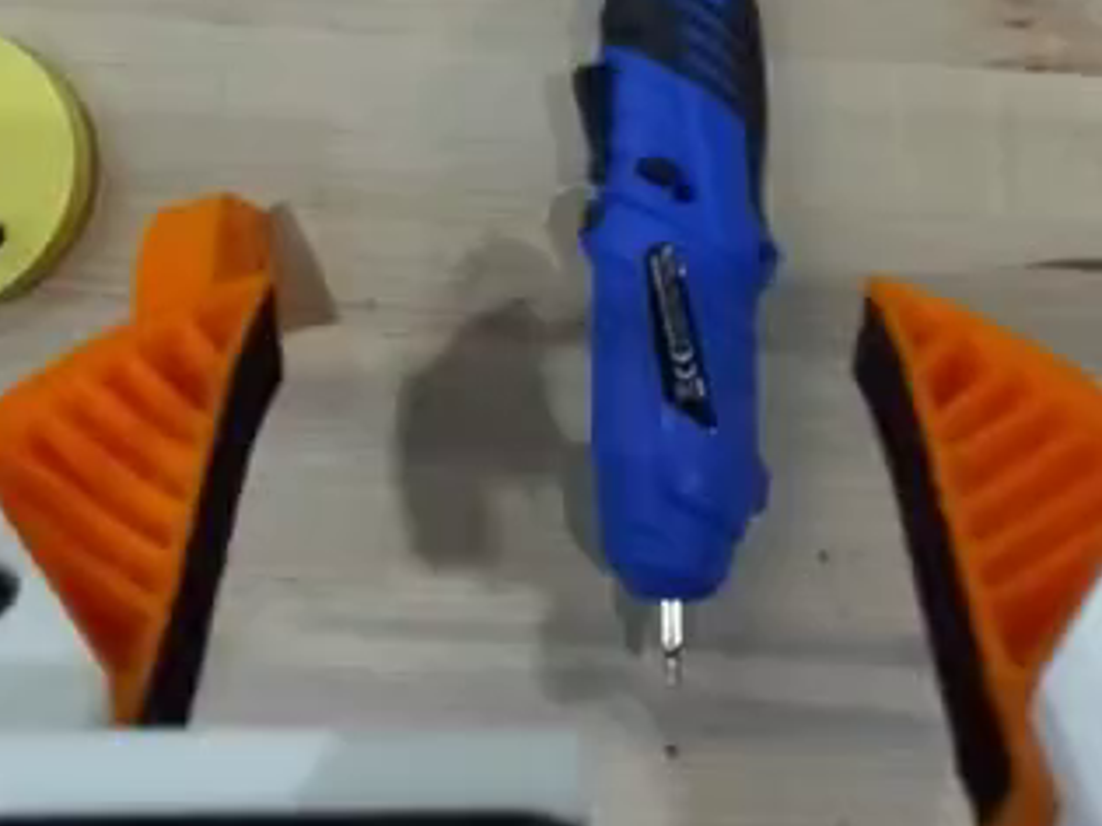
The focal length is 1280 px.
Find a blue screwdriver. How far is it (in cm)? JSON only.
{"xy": [673, 92], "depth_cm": 35.9}
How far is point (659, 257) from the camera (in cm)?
34.9
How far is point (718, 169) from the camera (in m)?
0.355
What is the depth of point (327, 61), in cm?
40.0
